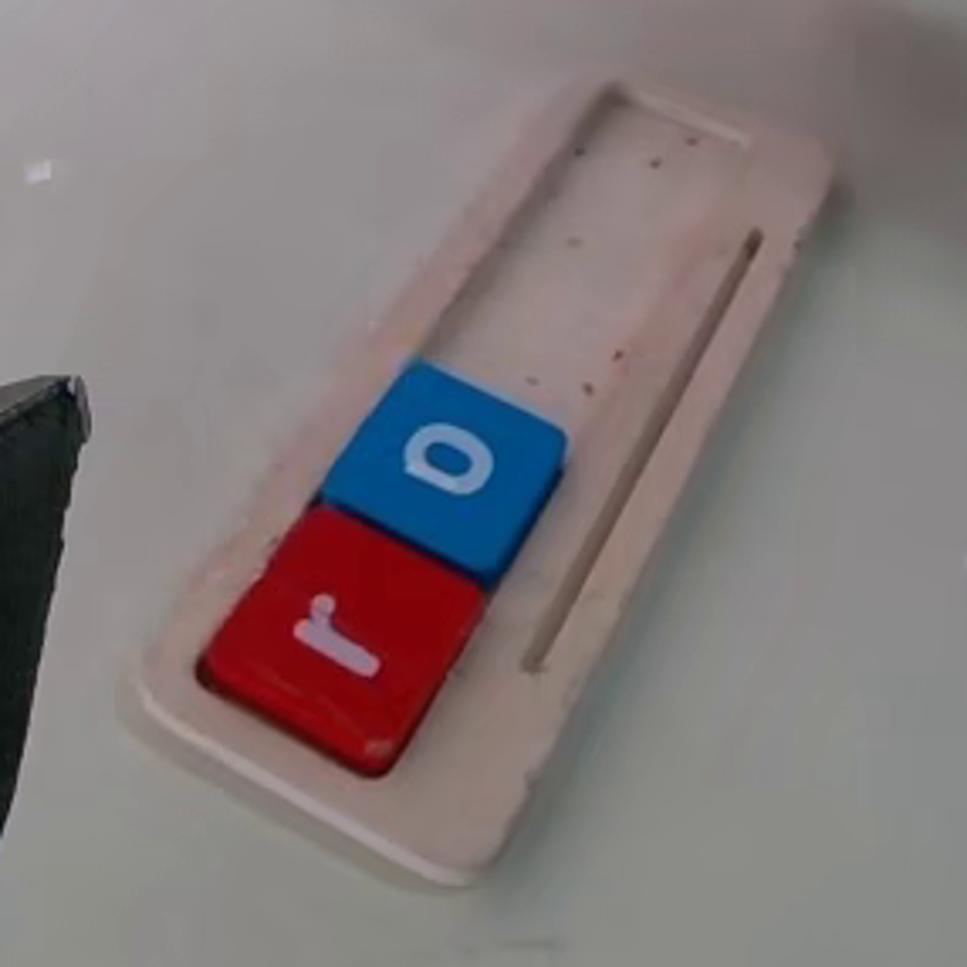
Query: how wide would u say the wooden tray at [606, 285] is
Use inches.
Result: Around 2.4 in
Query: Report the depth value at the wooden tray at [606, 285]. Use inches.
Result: Around 9.8 in
